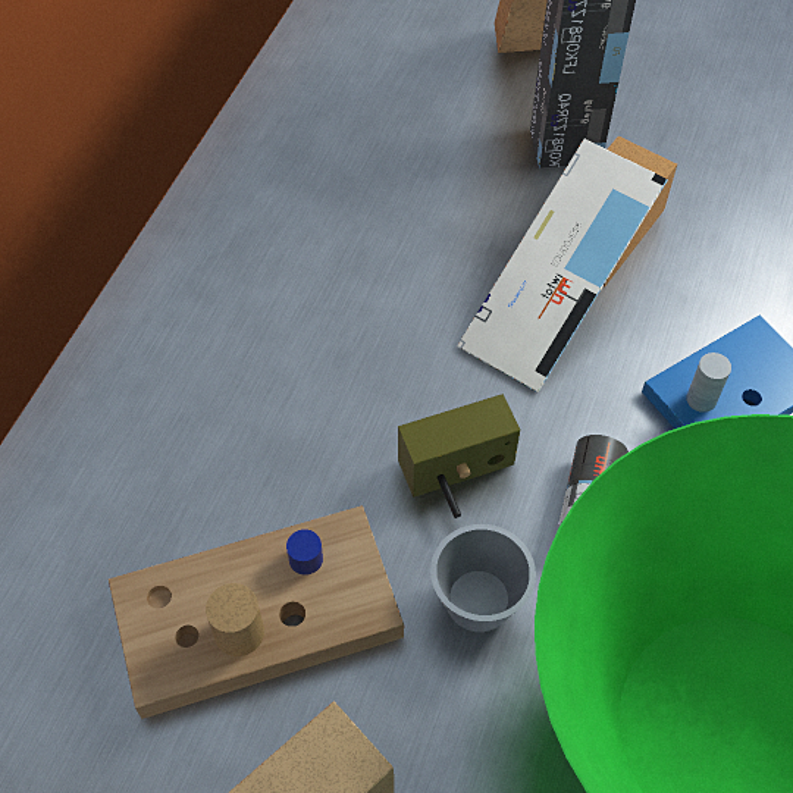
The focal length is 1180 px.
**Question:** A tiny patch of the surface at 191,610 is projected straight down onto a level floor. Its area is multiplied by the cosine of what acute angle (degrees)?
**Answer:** about 0°

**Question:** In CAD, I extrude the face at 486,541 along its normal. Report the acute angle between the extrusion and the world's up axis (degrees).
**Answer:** about 77°

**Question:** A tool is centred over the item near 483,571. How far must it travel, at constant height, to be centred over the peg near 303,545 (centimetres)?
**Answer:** about 10.5 centimetres

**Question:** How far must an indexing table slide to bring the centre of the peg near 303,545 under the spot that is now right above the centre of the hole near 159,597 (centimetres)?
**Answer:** about 8.8 centimetres

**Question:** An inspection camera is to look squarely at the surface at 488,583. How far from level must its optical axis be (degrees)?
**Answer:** about 89°

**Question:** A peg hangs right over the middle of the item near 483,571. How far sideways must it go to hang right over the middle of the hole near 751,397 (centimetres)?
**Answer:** about 22.8 centimetres

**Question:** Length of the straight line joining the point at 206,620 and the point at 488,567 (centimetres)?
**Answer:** about 16.9 centimetres

